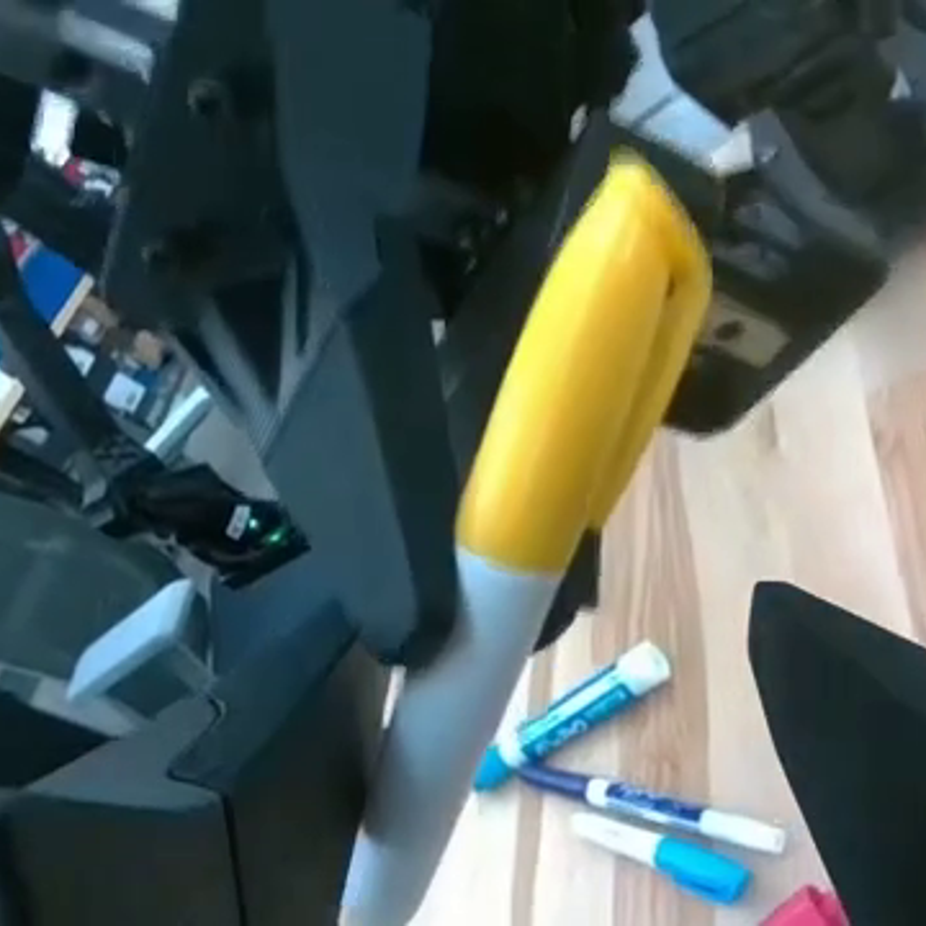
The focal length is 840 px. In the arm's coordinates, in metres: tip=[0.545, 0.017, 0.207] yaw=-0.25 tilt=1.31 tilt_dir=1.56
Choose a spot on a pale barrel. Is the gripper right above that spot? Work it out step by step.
Pale barrel: pixel (456, 675)
Spot straight below the gripper: (571, 609)
Offset right in the image ≈ -0.001 m
Offset up in the image ≈ -0.019 m
Image right, in the arm's axes = (cos(yaw), sin(yaw)) = (cos(-0.25), sin(-0.25)) = (0.969, -0.247)
Image up, in the arm's axes = (-sin(yaw), cos(yaw)) = (0.247, 0.969)
Move = offset right × image right + offset up × image up = -0.001 × (0.969, -0.247) + (-0.019) × (0.247, 0.969) = (-0.006, -0.018) m
New position = tip + move = (0.545, 0.017) + (-0.006, -0.018) = (0.539, -0.001) m
Distance to move = √((-0.006)² + (-0.018)²) = 0.019 m
Lined up (within 0.02 m)? 0.019 < 0.02, so yes
